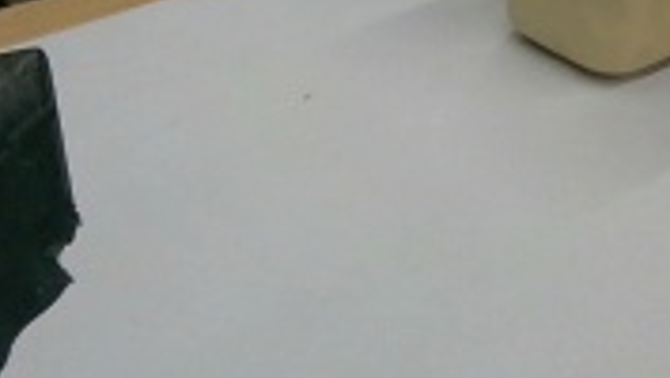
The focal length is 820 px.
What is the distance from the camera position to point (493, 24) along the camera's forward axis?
16.25 inches

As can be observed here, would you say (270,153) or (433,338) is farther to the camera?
(270,153)

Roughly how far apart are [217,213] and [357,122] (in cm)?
7.6

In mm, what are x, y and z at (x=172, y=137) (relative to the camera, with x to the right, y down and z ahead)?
(-68, -22, 354)

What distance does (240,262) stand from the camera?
0.949ft

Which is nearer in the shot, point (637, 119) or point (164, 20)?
point (637, 119)

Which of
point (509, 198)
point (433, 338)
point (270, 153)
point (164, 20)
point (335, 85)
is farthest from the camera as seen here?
point (164, 20)

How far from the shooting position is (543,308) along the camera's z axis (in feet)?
0.850

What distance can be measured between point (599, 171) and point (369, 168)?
3.53 inches

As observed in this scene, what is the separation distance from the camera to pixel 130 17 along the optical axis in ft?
1.490

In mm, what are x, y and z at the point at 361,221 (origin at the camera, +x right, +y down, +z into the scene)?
(10, 11, 300)

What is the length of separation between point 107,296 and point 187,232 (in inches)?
1.44

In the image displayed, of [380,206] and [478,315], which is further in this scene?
[380,206]

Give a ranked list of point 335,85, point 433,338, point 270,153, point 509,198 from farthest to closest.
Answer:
point 335,85 > point 270,153 > point 509,198 > point 433,338

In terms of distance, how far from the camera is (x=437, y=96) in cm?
36.2

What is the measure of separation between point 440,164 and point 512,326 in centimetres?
8.8

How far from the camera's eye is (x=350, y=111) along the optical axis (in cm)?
35.9

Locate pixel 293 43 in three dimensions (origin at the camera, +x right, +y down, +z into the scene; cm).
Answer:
(-2.0, -7.4, 41.5)

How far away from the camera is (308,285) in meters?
0.277

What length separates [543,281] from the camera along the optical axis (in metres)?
0.268

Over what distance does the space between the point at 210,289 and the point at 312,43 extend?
17.4 cm

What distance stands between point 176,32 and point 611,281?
0.268 metres

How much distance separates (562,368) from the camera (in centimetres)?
24.0
